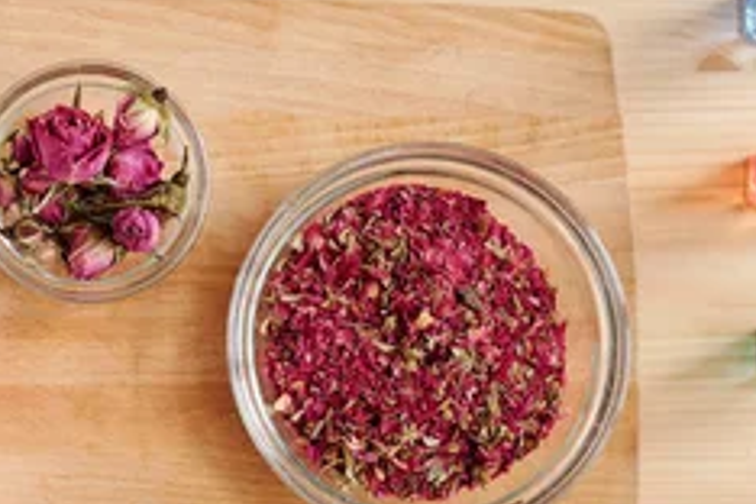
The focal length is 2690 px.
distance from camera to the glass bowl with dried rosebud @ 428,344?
Roughly 823 millimetres.
